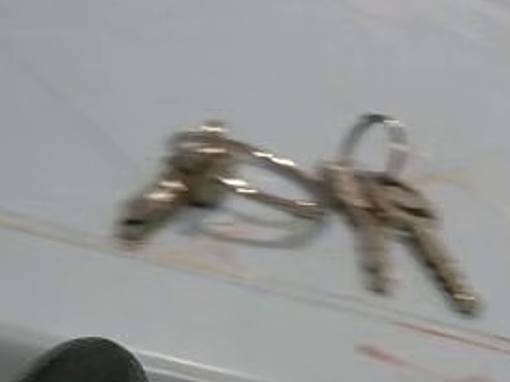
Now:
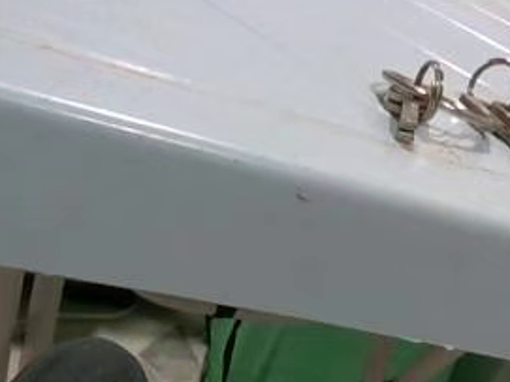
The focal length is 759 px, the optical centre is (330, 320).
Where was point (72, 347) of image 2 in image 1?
on the gripper
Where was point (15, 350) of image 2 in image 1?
out of view
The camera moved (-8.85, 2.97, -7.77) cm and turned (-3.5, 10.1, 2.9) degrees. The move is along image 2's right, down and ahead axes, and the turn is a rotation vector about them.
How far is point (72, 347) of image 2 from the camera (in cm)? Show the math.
In image 1: it moves with the camera, so can't triangulate
Depth by eye: about 9.4 cm
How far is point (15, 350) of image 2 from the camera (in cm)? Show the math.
In image 1: out of view, so can't triangulate
Depth by eye: about 72.0 cm
